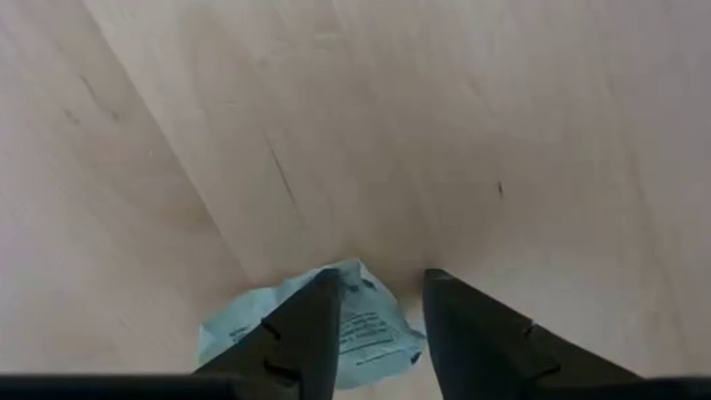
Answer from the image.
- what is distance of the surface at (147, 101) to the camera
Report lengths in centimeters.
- 9.9 centimeters.
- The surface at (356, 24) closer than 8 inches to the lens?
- Yep.
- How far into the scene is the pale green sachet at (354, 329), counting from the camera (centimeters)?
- 11.3 centimeters.
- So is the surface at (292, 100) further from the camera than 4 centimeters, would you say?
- Yep.
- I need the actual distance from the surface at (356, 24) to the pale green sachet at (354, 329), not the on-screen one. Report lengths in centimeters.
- 7.3 centimeters.
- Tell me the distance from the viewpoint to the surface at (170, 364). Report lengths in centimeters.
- 12.4 centimeters.
